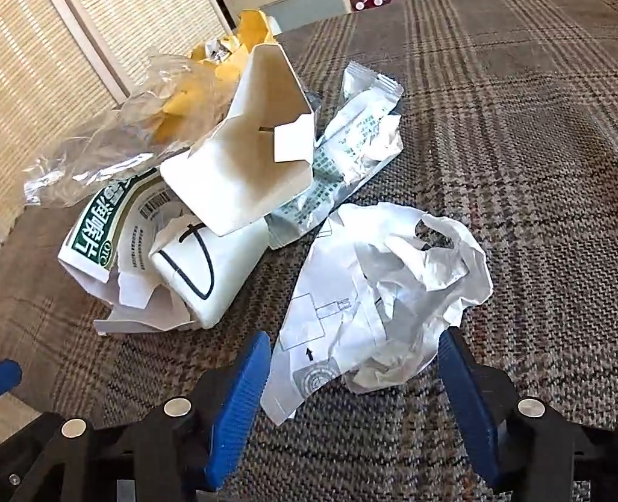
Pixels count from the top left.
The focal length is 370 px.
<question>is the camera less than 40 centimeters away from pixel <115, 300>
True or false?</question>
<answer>true</answer>
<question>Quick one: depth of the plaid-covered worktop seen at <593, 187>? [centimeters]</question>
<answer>14.6 centimeters from the camera.</answer>
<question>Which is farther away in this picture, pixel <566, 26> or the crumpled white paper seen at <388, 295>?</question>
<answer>Pixel <566, 26> is farther.</answer>
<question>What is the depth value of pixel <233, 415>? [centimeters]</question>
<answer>About 8.1 centimeters.</answer>
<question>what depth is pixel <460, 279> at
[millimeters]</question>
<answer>About 131 millimeters from the camera.</answer>
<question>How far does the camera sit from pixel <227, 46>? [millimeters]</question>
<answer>I'd say 239 millimeters.</answer>
